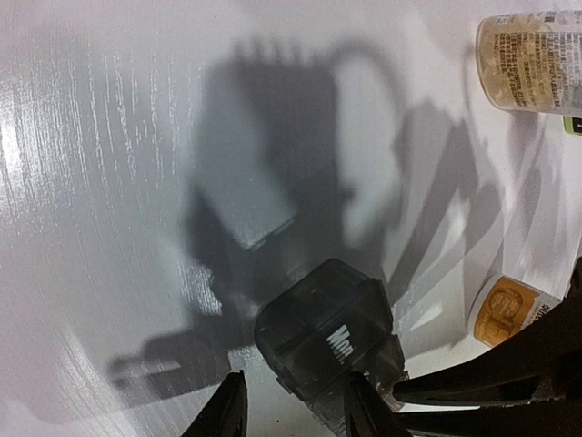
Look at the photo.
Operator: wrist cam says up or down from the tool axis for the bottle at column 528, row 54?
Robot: In my own camera frame, to point at the bottle at column 528, row 54 I have to go up.
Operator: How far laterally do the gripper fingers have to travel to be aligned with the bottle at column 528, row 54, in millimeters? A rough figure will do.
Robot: The side offset from the fingertips to the bottle at column 528, row 54 works out to 96 millimetres to the right.
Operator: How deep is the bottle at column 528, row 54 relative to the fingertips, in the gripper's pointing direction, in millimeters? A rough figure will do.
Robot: Depth-wise, along the approach, the bottle at column 528, row 54 lies in front of the fingers by 44 millimetres.
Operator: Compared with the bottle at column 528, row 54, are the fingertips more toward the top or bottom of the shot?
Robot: The fingertips are nearer the bottom of the shot than the bottle at column 528, row 54.
